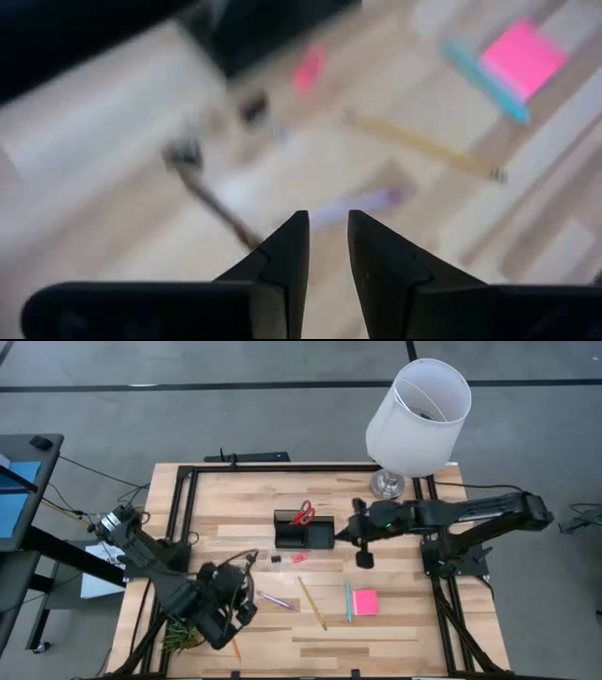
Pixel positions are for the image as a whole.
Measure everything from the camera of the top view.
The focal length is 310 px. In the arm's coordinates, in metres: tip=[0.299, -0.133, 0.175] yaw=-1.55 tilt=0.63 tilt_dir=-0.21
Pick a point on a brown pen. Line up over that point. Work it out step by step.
Brown pen: pixel (215, 208)
Spot straight below the gripper: (282, 243)
Gap right in the image ≈ -0.064 m
Gap up in the image ≈ 0.033 m
Image right, in the arm's axes = (cos(yaw), sin(yaw)) = (cos(-1.55), sin(-1.55)) = (0.021, -1.000)
Image up, in the arm's axes = (-sin(yaw), cos(yaw)) = (1.000, 0.021)
Move = gap right × image right + gap up × image up = -0.064 × (0.021, -1.000) + 0.033 × (1.000, 0.021) = (0.032, 0.065) m
Target = tip + move = (0.299, -0.133) + (0.032, 0.065) = (0.331, -0.068) m
Distance to move = √(0.032² + 0.065²) = 0.072 m
Lined up already (within 0.02 m)? 0.072 ≥ 0.02, so no
